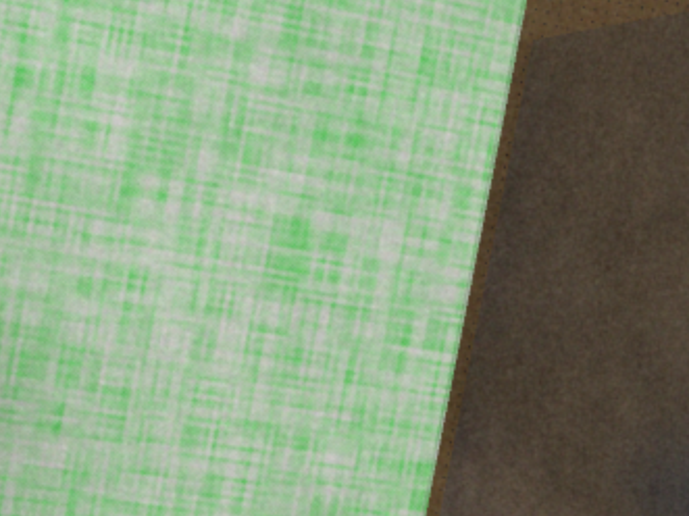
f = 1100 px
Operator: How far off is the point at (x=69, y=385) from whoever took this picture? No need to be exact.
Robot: 28 cm
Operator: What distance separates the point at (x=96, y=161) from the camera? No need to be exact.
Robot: 27 cm
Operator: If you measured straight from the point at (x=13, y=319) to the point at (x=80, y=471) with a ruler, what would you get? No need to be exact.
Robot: 4 cm
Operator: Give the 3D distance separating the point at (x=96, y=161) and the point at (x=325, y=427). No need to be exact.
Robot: 9 cm
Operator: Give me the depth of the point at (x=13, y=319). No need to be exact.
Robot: 27 cm
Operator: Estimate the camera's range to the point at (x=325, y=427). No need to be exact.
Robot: 29 cm
